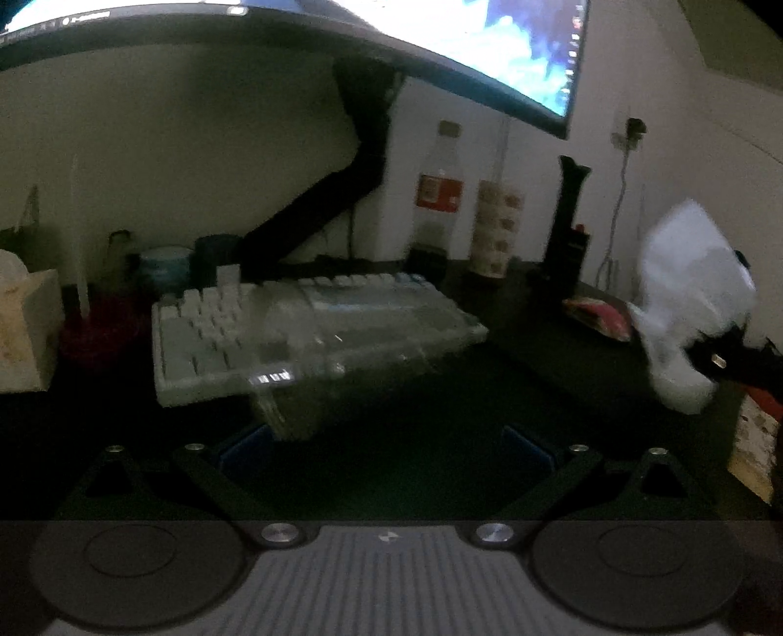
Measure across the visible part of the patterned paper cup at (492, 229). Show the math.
Real span ≈ 7.0 cm
Opposite edges: (473, 227), (516, 233)
Span in pixels = √((516 − 473)² + (233 − 227)²) = 43 px
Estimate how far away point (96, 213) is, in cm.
33.9
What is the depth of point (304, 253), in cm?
51.7
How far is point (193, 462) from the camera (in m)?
0.085
